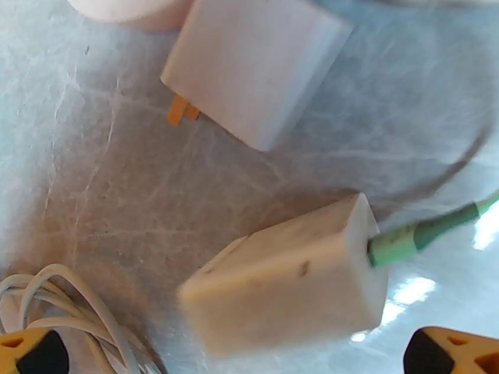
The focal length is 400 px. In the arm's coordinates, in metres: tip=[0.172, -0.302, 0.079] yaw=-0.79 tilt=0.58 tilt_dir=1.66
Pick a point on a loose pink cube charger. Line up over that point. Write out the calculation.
Loose pink cube charger: pixel (286, 275)
Going straight down, the gripper lands at: (217, 321)
Error right in the image ≈ 0.018 m
Error up in the image ≈ 0.018 m
Image right, in the arm's axes = (cos(yaw), sin(yaw)) = (cos(-0.79), sin(-0.79)) = (0.704, -0.710)
Image up, in the arm's axes = (-sin(yaw), cos(yaw)) = (0.710, 0.704)
Move = error right × image right + error up × image up = 0.018 × (0.704, -0.710) + 0.018 × (0.710, 0.704) = (0.025, 0.000) m
New position = tip + move = (0.172, -0.302) + (0.025, 0.000) = (0.197, -0.302) m
Length of the move = √(0.025² + 0.000²) = 0.025 m
Already lined up (within 0.02 m)? 0.025 ≥ 0.02, so no
